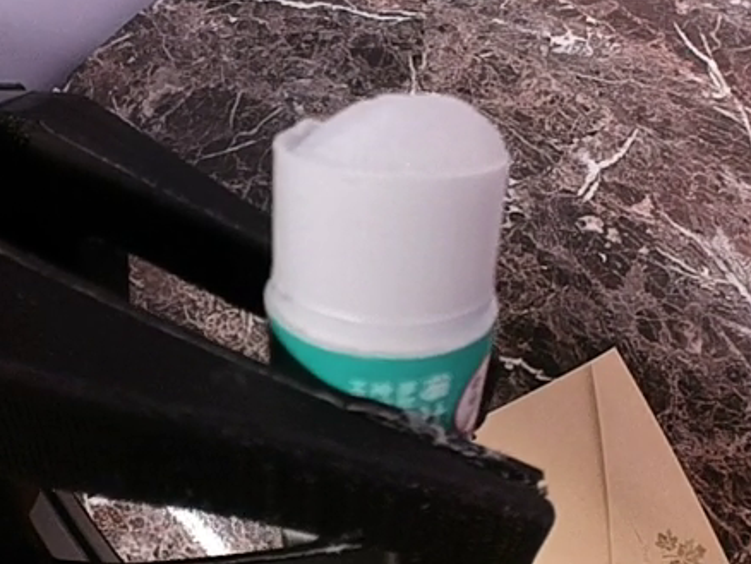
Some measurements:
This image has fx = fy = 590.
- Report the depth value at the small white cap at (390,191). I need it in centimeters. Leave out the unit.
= 4.9
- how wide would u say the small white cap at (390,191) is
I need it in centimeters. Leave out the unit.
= 2.1
